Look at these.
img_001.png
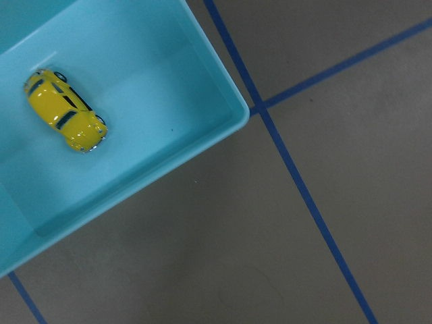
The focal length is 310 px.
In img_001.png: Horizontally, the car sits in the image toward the left.
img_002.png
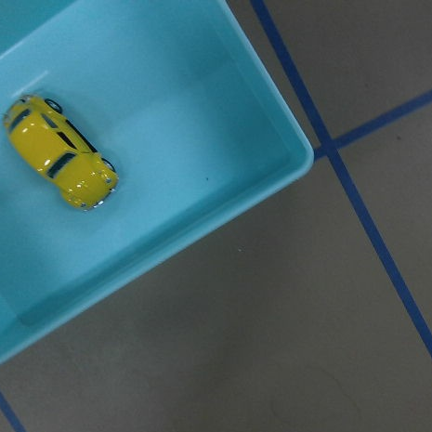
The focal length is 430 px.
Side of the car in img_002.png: left.
